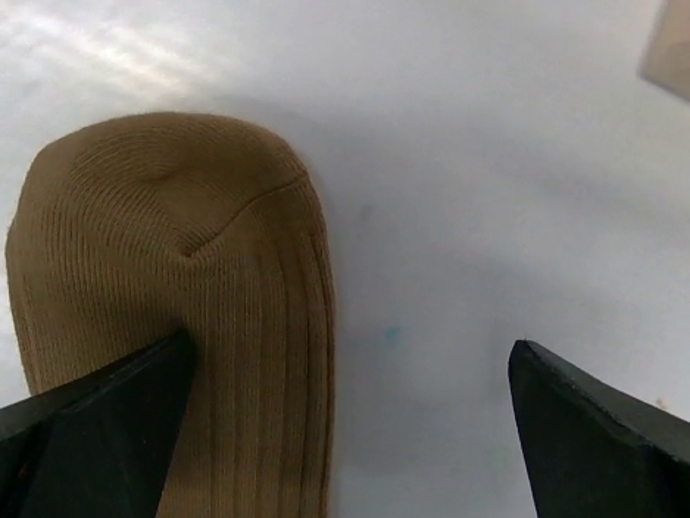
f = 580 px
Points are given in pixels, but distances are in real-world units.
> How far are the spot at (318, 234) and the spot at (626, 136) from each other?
96 mm
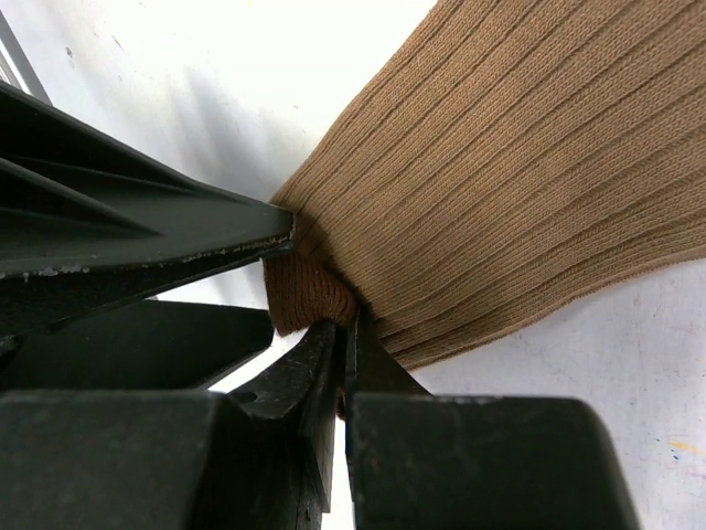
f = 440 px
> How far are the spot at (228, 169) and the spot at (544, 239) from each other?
113 mm
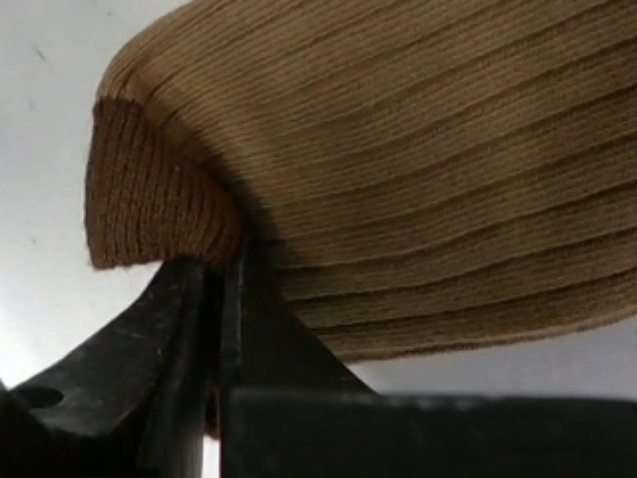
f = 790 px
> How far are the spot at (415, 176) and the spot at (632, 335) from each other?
42 mm
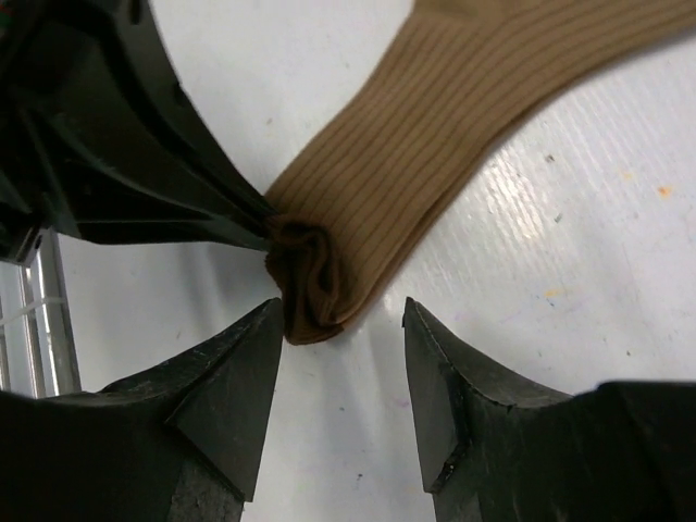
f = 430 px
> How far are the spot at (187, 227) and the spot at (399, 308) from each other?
99 mm
